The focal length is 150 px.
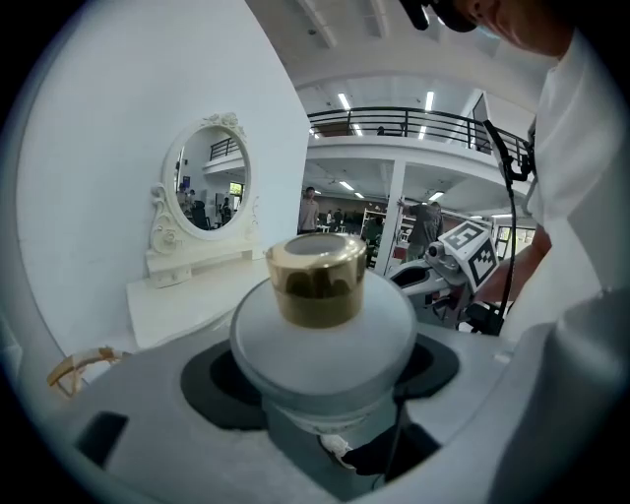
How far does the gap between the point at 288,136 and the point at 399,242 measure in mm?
3005

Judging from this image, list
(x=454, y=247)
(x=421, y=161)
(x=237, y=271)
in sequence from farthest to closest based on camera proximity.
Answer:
(x=421, y=161) > (x=237, y=271) > (x=454, y=247)

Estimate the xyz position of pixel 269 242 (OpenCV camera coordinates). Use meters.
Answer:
(-0.423, -0.080, 1.256)

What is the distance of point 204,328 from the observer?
394 mm

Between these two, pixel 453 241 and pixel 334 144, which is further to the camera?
pixel 334 144

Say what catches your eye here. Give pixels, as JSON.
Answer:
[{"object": "small bottle", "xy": [321, 330]}, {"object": "shiny gold cap", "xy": [317, 281]}]

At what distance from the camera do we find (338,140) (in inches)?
115.63

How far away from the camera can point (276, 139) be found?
3.192ft

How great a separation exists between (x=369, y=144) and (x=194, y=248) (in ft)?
11.513

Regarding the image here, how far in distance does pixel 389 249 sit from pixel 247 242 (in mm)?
2821

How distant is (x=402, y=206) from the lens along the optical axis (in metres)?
2.653

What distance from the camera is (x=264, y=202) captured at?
3.526 feet

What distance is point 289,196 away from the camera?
136.5 cm

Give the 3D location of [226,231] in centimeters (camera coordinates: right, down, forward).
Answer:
(-55.7, -12.3, 82.6)

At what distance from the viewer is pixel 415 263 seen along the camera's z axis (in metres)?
0.239

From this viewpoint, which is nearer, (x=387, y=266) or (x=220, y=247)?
(x=220, y=247)

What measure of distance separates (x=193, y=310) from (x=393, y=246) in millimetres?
3287

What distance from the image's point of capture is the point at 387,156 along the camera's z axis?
2.615 meters
